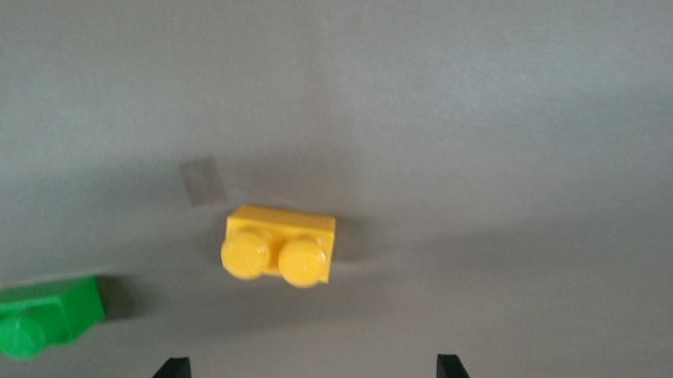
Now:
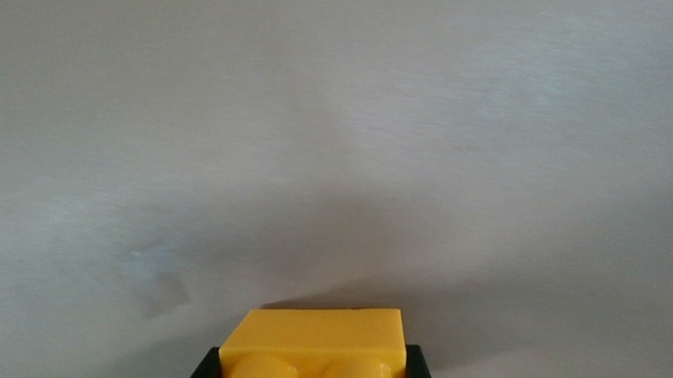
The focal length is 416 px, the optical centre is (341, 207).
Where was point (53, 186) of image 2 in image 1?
[142, 106]
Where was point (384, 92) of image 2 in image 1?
[375, 87]
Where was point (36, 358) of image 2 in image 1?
[111, 221]
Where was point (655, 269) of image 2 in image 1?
[512, 223]
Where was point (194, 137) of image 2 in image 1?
[248, 91]
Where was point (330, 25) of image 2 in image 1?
[349, 37]
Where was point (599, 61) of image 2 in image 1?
[505, 94]
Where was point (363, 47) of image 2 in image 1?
[367, 56]
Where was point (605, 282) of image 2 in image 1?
[483, 226]
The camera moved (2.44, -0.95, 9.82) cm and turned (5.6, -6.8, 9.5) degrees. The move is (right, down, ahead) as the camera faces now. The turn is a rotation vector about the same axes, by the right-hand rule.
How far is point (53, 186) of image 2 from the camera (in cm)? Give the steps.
In image 1: (142, 106)
Lens distortion: small
Corrected for the turn = (142, 106) rotated by (-5.6, 6.8, -9.5) degrees = (192, 180)
Disparity in x = 192 - 53 = 139 px
Pixels from centre = 192 - 341 = -149 px
Depth = (focal length × move right - pixels from centre × move ahead) / disparity = (416 × 2.44 - (-149) × 9.82) / 139 = (1015.04 - (-1463.18)) / 139 = 2478.22 / 139 = 17.8 cm
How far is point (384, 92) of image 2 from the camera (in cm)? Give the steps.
In image 1: (375, 87)
Lens distortion: small
Corrected for the turn = (375, 87) rotated by (-5.6, 6.8, -9.5) degrees = (407, 121)
Disparity in y = 121 - 92 = 29 px
Pixels from centre = 121 - 207 = -86 px
Depth = (focal length × move down - pixels from centre × move ahead) / disparity = (416 × (-0.95) - (-86) × 9.82) / 29 = (-395.2 - (-844.52)) / 29 = 449.32 / 29 = 15.5 cm
